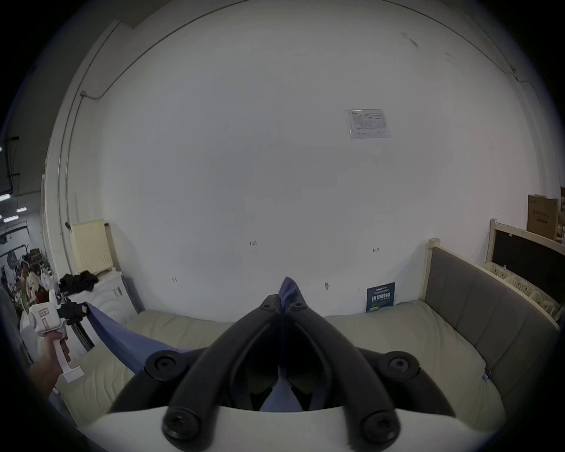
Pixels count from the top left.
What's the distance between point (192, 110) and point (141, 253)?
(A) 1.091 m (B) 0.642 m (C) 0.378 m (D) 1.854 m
A
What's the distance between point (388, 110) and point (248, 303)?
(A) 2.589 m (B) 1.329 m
B
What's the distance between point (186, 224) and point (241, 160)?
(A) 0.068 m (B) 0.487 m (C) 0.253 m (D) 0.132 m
B
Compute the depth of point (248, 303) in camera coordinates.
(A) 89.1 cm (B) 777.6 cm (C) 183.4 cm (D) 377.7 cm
A
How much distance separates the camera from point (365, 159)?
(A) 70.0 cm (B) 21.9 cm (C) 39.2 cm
A
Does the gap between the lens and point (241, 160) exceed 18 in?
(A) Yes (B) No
A
